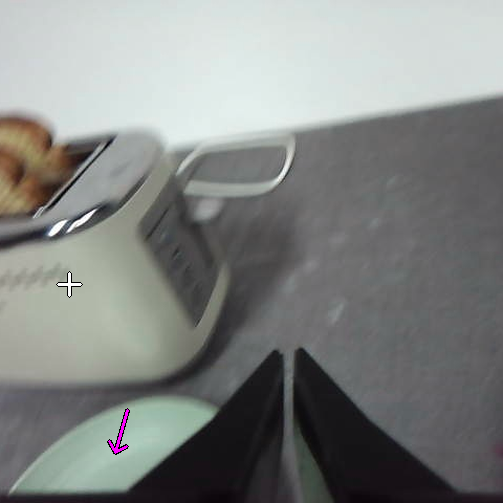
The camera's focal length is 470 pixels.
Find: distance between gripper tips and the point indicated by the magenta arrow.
Approximately 300 millimeters.
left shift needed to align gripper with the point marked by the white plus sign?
Yes.
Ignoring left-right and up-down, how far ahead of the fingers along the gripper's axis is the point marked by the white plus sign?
Approximately 189 millimeters.
